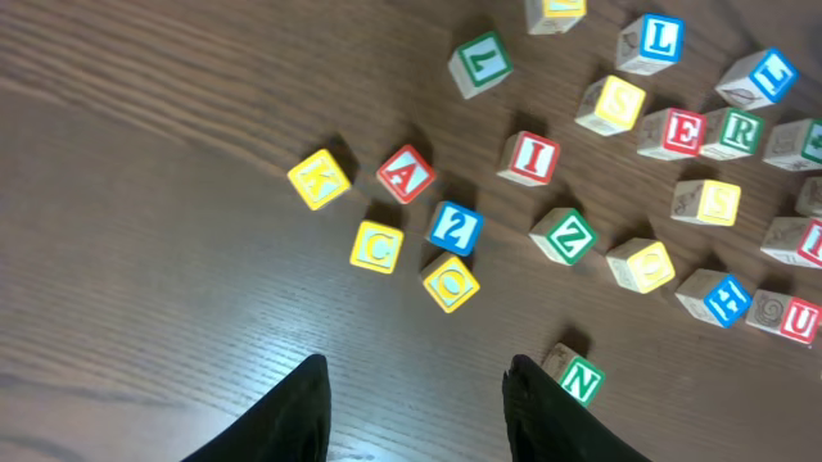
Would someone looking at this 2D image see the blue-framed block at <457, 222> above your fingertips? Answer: yes
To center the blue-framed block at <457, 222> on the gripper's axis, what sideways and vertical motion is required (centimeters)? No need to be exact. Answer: right by 3 cm, then down by 5 cm
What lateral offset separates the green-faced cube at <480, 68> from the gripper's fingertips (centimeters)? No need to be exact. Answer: right by 5 cm
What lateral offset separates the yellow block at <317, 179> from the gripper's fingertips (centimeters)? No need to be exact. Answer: left by 6 cm
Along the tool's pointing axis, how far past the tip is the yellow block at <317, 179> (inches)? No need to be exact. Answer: 7 in
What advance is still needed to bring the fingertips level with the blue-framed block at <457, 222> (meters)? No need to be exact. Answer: 0.19 m
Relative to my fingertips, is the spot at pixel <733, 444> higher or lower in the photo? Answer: lower
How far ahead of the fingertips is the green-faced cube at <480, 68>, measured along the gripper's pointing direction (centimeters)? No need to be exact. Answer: 23 cm
